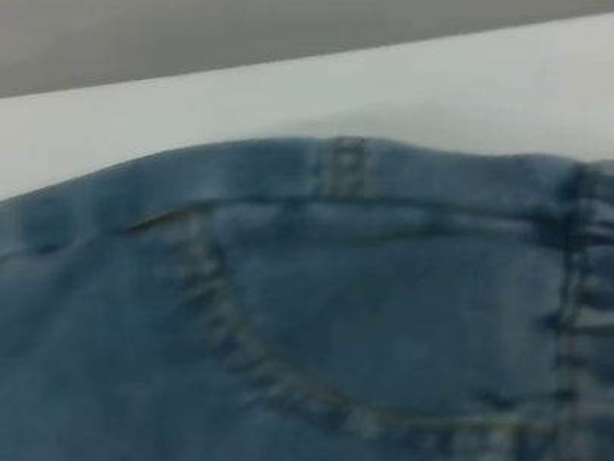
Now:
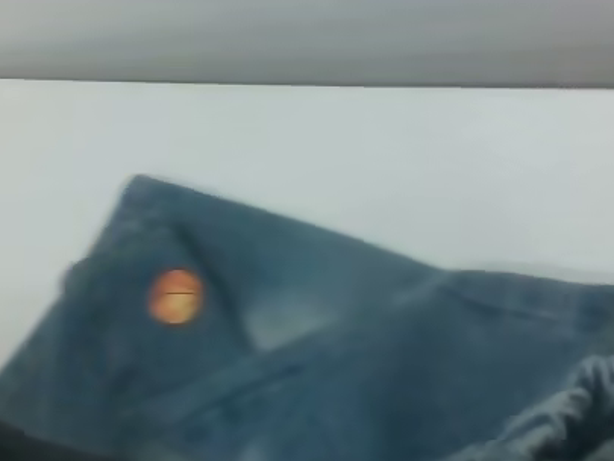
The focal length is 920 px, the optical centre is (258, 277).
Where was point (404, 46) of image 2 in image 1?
out of view
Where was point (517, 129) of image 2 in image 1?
[126, 118]
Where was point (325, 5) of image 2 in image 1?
out of view
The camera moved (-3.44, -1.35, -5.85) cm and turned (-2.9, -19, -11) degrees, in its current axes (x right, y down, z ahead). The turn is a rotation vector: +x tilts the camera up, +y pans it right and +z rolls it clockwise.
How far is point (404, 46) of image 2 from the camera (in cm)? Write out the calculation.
In image 1: out of view, so can't triangulate
Depth by eye ≈ 51.6 cm
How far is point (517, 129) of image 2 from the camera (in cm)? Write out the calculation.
In image 1: (126, 118)
Lens distortion: small
Corrected for the turn = (126, 118) rotated by (2.9, 19, 11) degrees = (471, 74)
Disparity in y = 74 - 129 = -55 px
Pixels from centre = 74 - 277 = -203 px
Depth = (focal length · move down - pixels from centre · move ahead) / disparity = (920 · (-1.35) - (-203) · (-5.85)) / (-55) = (-1242 - 1187.55) / (-55) = -2429.55 / (-55) = 44.2 cm
